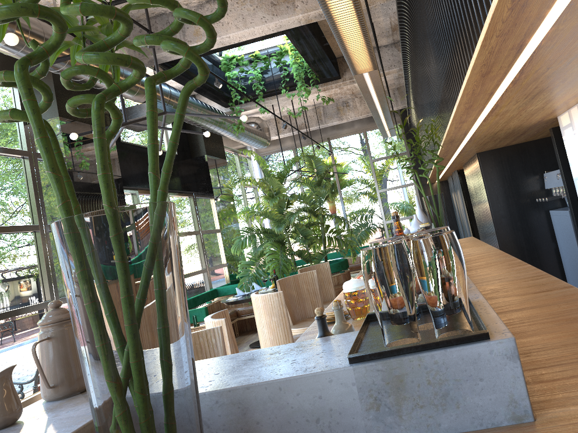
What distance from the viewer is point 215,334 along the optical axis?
2.57 metres

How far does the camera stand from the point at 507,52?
2031 millimetres

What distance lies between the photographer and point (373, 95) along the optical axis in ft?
11.6

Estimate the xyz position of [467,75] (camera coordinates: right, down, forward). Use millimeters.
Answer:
(847, -673, 2362)

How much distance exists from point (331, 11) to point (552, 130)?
168 inches

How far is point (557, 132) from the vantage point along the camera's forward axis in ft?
17.4

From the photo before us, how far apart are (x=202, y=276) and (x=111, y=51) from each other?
870 cm

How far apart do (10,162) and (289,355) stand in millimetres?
5403

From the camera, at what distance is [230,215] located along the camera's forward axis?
10.3 m

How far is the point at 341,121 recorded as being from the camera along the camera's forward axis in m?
12.6

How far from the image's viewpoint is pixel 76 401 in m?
1.28

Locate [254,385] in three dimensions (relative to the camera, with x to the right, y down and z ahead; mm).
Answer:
(-64, 329, 1053)

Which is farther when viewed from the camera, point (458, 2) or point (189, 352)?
point (458, 2)

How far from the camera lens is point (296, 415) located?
3.39 ft

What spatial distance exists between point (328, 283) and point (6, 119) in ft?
15.7

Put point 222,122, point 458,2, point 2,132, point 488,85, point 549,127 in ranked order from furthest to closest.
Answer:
point 222,122 → point 2,132 → point 549,127 → point 488,85 → point 458,2

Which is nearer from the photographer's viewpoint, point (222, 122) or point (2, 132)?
point (2, 132)

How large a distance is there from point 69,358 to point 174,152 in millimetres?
704

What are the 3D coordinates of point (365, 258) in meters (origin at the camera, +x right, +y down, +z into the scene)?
(0.16, 0.09, 1.07)

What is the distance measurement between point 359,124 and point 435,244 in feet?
40.9

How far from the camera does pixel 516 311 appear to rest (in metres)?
1.75

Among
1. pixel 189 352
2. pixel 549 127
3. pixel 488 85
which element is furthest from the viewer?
pixel 549 127

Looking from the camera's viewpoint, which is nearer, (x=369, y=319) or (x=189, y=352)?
(x=189, y=352)
